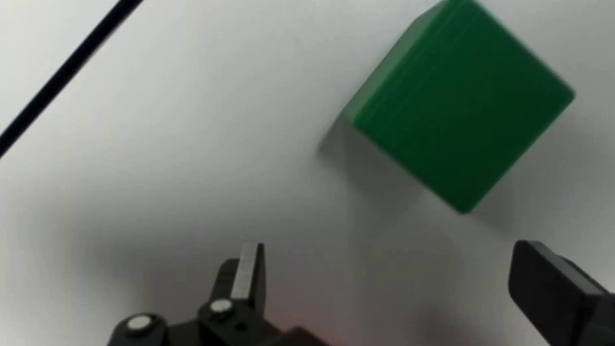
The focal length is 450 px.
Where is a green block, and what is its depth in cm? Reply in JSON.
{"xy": [464, 104], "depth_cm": 13.8}
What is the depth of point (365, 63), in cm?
18.4
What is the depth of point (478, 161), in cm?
14.2
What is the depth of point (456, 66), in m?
0.136
